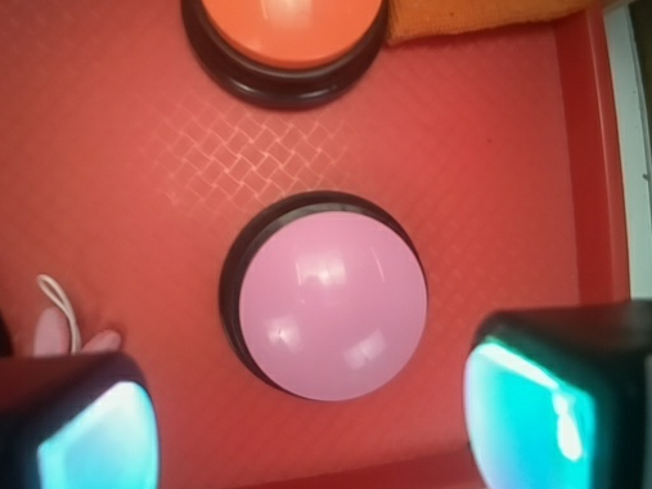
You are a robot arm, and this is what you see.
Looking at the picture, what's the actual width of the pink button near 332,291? About 69 mm
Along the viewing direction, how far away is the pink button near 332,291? About 153 mm
